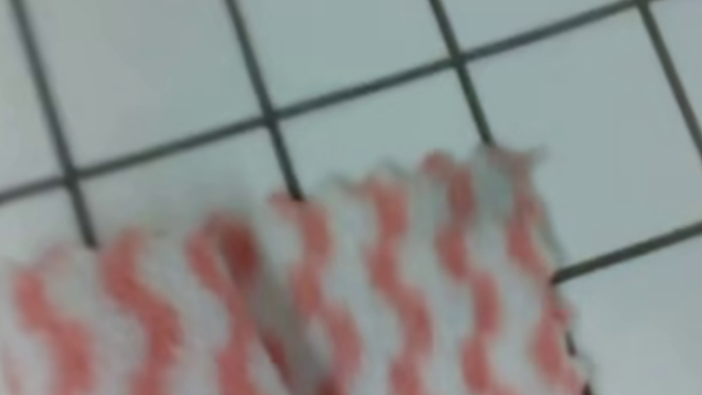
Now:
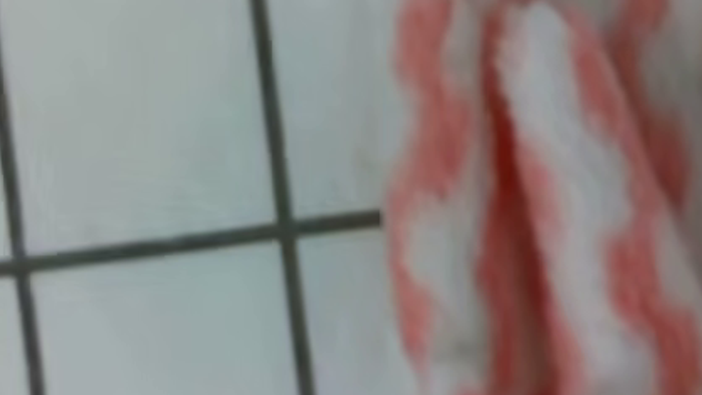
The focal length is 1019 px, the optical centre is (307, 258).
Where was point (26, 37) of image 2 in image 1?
out of view
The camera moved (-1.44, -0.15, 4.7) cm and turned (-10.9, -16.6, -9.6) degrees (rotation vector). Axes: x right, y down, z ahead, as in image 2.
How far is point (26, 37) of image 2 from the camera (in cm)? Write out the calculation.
In image 1: out of view, so can't triangulate
Depth by eye ~ 16.7 cm
